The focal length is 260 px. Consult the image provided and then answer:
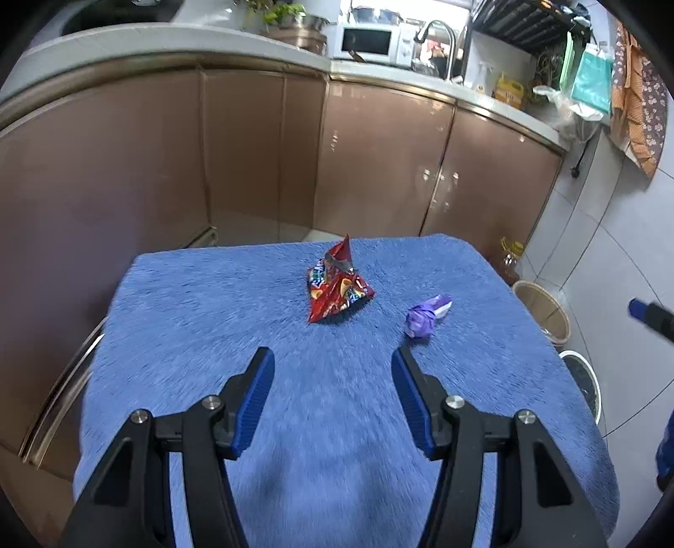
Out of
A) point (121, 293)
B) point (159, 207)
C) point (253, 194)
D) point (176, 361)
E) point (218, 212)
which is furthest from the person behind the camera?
point (253, 194)

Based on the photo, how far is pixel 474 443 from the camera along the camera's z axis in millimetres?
55

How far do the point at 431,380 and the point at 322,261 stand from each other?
203mm

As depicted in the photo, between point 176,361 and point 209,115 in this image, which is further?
point 209,115

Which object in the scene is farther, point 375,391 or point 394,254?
point 394,254

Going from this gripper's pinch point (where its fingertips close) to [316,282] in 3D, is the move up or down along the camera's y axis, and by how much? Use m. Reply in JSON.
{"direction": "up", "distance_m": 0.037}

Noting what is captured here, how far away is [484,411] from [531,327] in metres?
0.179

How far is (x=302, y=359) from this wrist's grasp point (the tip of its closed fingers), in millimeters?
115

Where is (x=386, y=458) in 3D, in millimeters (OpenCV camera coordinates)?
(42, 141, 172)

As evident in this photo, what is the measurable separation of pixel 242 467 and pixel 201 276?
22.9 centimetres

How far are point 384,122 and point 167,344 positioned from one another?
871 millimetres

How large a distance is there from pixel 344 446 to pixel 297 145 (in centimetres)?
77.5

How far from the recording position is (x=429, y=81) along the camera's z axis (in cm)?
59.8

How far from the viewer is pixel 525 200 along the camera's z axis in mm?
723

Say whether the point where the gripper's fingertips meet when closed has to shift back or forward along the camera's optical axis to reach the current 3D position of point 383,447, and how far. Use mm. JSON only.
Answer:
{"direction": "forward", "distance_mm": 49}

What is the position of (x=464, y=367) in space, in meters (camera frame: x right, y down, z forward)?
(0.140, 0.089, 0.243)

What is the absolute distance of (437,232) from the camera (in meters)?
0.939

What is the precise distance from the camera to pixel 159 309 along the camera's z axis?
250 millimetres

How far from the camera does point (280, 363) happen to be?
22.9 centimetres

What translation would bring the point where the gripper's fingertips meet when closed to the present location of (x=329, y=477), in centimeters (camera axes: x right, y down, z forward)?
(-0.3, 11.3, 2.7)

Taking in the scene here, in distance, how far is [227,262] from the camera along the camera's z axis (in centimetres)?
32.1

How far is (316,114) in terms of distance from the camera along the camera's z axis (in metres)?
0.728

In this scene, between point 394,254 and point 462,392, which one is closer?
point 462,392

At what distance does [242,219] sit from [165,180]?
268 mm

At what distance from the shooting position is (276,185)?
680mm

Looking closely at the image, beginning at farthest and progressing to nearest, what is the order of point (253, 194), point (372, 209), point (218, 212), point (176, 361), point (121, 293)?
1. point (372, 209)
2. point (253, 194)
3. point (218, 212)
4. point (121, 293)
5. point (176, 361)

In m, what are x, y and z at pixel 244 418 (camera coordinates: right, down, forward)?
(-0.029, 0.044, 0.072)
